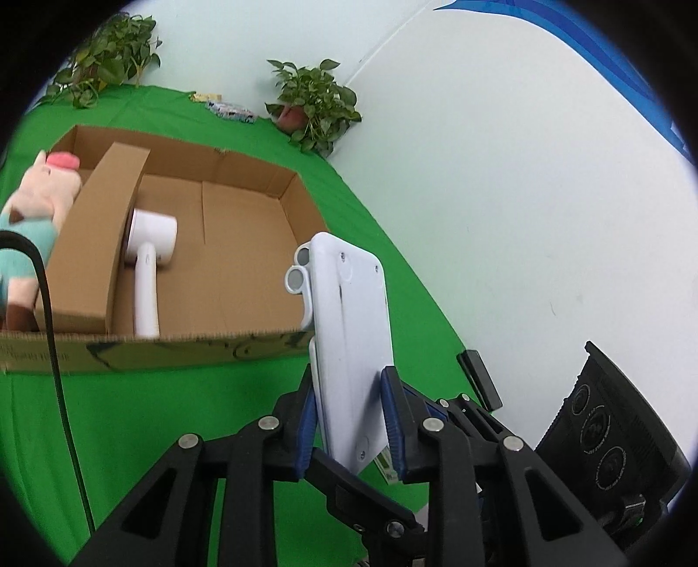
1. i need the depth for the open cardboard box at (175, 347)
Round it. Not visible? Then just say "None".
18 cm.
2. Of the two, the spot at (150, 413) and the spot at (486, 448), which is closest to the camera?
The spot at (486, 448).
